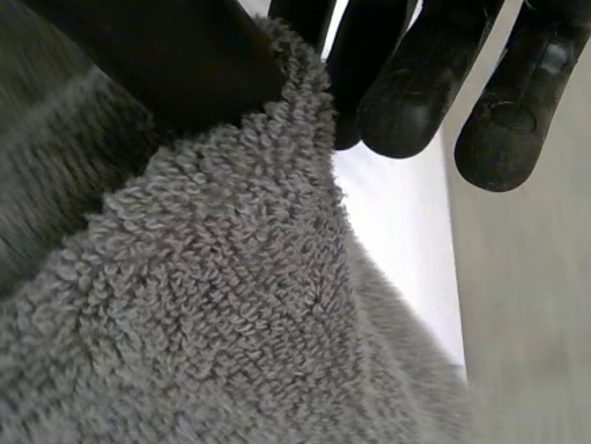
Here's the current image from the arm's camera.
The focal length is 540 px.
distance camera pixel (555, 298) It's about 64.0 cm away.
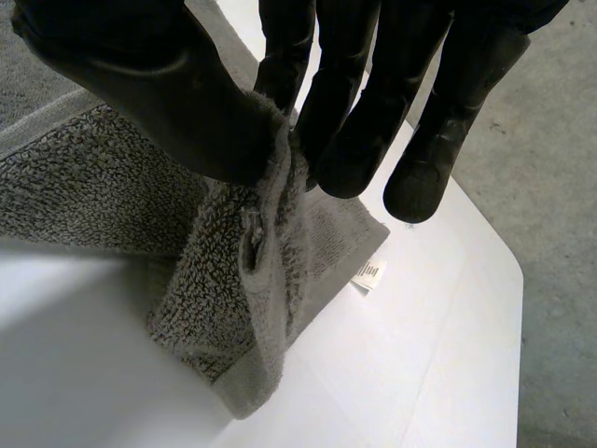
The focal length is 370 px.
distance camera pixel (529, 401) It's about 75.5 cm away.
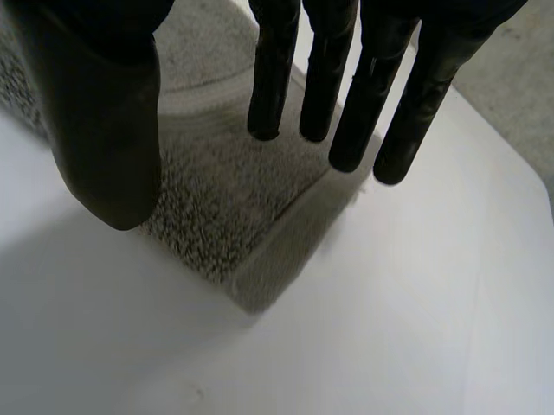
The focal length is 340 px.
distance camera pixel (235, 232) It's about 16.1 cm away.
